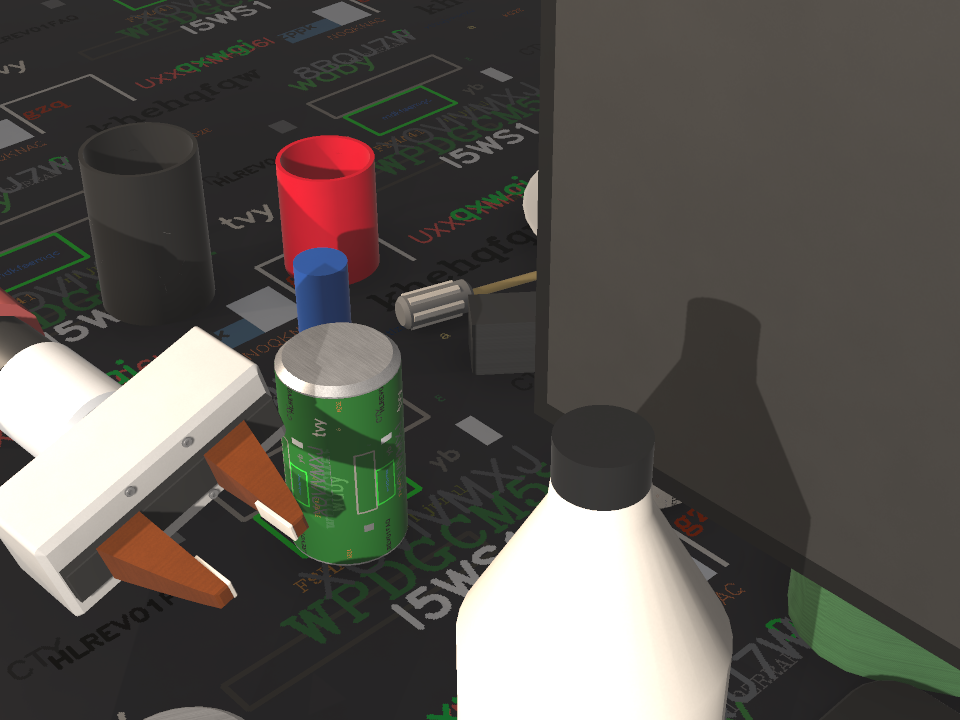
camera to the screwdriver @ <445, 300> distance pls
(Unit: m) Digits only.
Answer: 1.058
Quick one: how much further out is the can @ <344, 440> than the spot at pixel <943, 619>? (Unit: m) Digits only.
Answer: 0.190
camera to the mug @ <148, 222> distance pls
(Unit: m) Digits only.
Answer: 1.025
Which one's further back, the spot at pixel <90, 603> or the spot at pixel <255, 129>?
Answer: spot at pixel <255, 129>
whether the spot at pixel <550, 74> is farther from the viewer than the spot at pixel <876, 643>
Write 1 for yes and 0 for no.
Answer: 0
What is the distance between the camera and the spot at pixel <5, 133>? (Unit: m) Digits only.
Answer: 1.302
